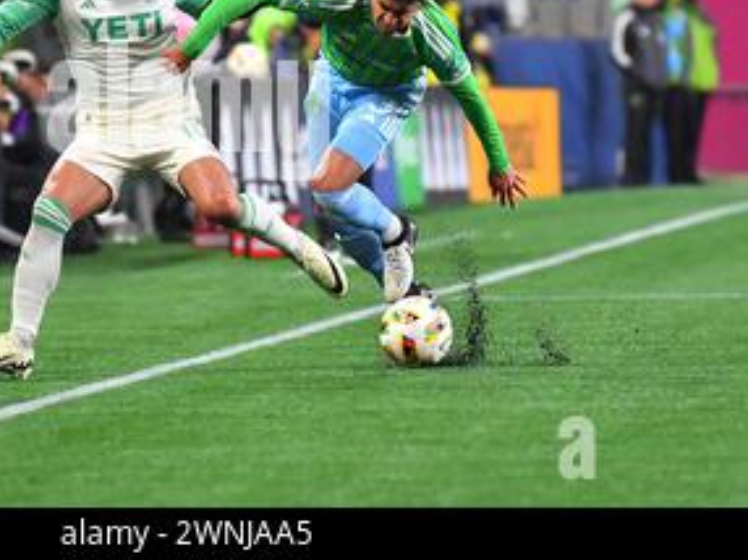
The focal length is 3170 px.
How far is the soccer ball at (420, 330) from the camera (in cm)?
1315.6
